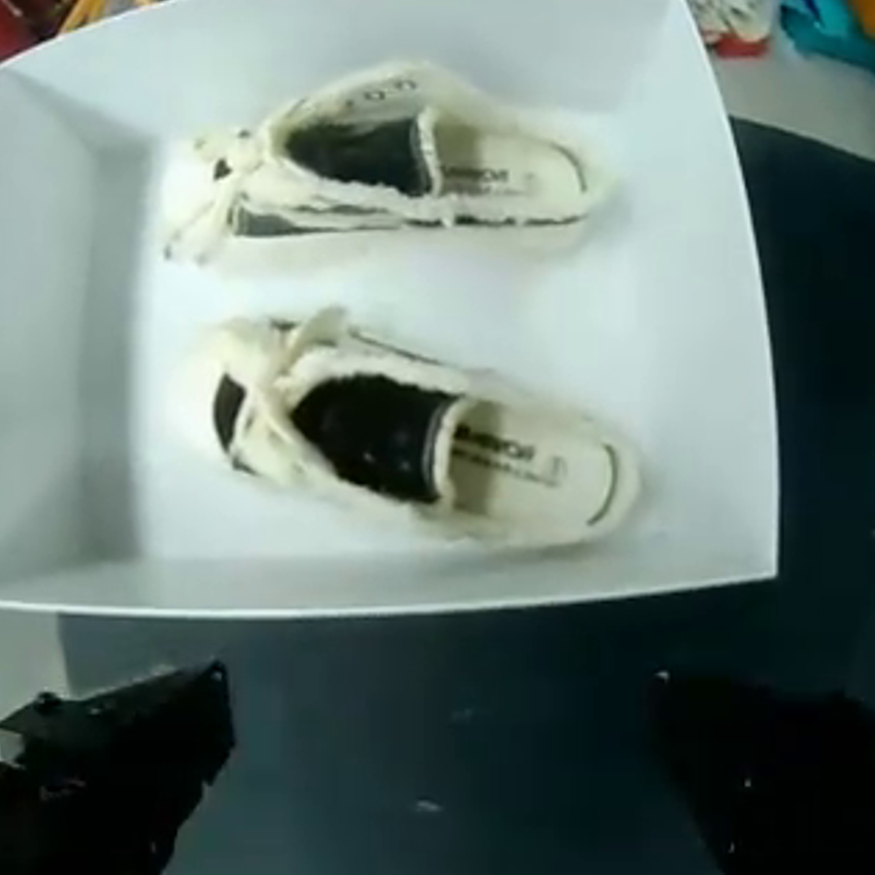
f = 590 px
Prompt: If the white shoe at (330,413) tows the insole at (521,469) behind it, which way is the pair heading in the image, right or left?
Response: Left

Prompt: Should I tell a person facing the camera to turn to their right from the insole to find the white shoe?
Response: Yes

